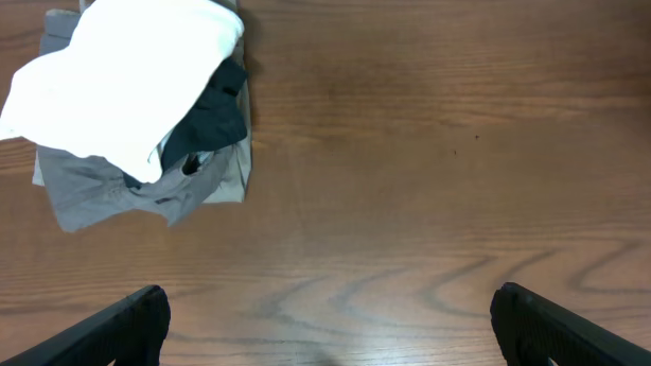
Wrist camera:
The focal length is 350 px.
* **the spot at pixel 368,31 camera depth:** 0.505 m
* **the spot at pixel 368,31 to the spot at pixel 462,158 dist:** 0.231 m
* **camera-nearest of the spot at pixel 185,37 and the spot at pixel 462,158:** The spot at pixel 185,37
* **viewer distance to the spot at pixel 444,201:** 0.460 m
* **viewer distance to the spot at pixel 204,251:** 0.465 m
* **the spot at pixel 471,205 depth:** 0.457 m
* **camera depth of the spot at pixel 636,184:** 0.450 m
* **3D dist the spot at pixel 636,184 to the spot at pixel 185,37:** 0.596 m
